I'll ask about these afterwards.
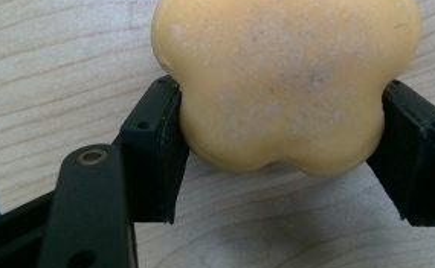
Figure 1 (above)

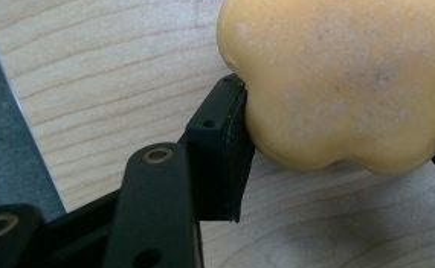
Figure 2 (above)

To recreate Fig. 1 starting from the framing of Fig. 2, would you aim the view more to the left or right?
right
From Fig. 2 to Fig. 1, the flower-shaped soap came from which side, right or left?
right
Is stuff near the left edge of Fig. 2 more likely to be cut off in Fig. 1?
yes
